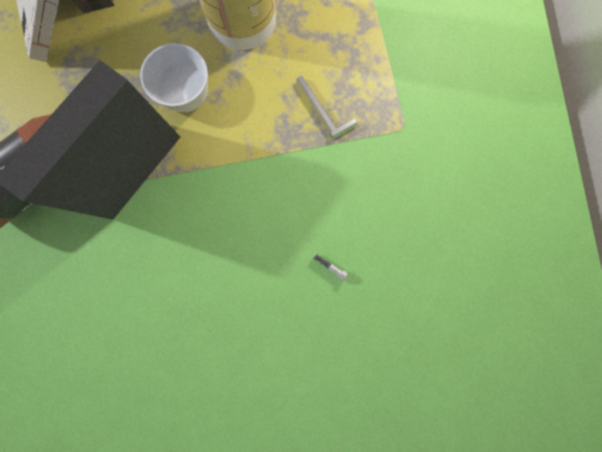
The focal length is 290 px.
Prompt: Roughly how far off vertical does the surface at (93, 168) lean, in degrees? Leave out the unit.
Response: 0

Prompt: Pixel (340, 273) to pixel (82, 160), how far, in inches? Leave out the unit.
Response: 8.2

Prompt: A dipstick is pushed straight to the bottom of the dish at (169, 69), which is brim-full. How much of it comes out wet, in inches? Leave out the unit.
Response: 0.7

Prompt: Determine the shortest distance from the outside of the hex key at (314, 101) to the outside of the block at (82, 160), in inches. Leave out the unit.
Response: 4.8

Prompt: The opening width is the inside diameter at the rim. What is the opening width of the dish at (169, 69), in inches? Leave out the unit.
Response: 2.1

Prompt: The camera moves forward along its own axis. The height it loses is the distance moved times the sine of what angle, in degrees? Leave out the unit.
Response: 84

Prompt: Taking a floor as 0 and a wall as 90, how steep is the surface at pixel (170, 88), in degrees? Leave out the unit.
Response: 0

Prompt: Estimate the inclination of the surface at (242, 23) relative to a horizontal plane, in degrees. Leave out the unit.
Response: 90

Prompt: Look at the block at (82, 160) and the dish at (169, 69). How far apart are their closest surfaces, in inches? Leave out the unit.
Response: 0.4

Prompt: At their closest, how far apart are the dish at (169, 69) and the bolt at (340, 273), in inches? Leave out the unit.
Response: 6.7

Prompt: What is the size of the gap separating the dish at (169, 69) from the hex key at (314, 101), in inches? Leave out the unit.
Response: 3.2

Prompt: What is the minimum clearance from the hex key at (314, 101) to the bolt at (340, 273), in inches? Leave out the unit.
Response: 4.2

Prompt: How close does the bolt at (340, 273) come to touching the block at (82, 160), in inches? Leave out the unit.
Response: 6.5

